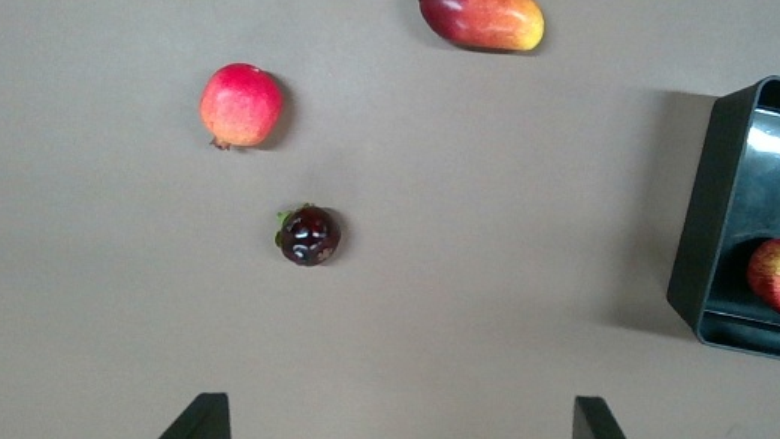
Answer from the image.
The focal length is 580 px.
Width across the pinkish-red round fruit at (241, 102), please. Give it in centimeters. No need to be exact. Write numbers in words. seven centimetres
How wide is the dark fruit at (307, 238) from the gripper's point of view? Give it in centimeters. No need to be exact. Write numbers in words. six centimetres
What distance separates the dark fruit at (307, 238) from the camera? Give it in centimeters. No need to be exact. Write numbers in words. fifty-seven centimetres
